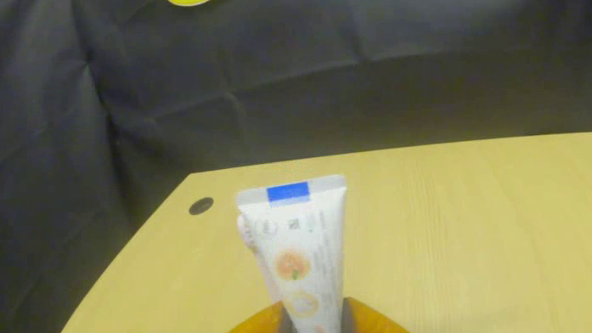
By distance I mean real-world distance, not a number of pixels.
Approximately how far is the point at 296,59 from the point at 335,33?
0.101 meters

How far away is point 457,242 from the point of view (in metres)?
0.275

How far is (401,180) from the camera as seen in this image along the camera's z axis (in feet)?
1.413

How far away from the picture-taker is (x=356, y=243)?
339mm

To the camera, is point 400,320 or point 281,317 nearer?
point 281,317

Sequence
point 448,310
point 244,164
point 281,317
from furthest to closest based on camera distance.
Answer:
point 244,164, point 448,310, point 281,317

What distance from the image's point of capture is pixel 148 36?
1.975 ft

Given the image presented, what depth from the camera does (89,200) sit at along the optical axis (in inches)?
29.36

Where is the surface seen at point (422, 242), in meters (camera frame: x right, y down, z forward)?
(0.156, 0.105, 0.298)

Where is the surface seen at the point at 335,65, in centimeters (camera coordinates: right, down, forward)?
(7.5, -22.4, 49.5)

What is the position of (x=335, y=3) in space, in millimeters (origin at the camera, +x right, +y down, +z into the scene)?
(66, -350, 424)

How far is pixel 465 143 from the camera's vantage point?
0.462 m

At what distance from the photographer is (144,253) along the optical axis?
44.4 centimetres

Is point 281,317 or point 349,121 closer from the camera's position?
point 281,317

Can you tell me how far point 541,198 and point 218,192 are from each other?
607mm

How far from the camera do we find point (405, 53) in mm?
429

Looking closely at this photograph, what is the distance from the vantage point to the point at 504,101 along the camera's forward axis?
0.395 meters

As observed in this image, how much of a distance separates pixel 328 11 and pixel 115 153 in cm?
83.0

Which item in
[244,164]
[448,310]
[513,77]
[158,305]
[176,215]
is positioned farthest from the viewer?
[244,164]

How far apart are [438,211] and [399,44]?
1.110 ft

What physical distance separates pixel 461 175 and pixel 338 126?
27.6 centimetres

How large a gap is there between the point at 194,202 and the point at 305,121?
0.317 meters

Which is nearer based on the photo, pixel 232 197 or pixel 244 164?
pixel 232 197
